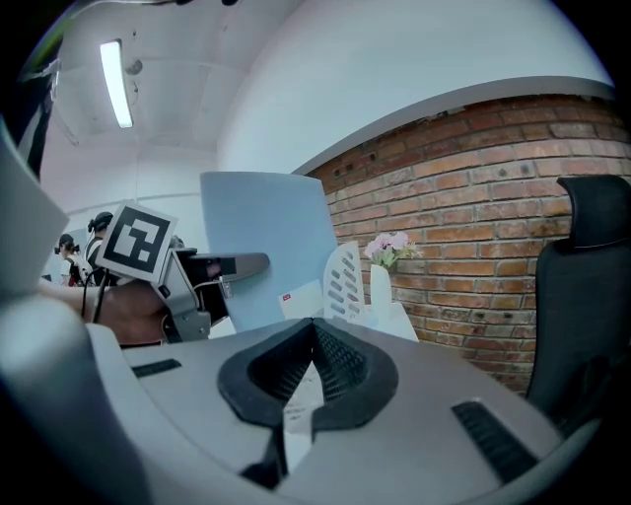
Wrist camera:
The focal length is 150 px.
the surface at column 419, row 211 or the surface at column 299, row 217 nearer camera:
the surface at column 299, row 217
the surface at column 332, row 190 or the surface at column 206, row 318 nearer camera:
the surface at column 206, row 318
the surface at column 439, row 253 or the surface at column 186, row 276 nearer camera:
the surface at column 186, row 276
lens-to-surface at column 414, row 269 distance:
500 millimetres
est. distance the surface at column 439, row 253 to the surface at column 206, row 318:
621 millimetres
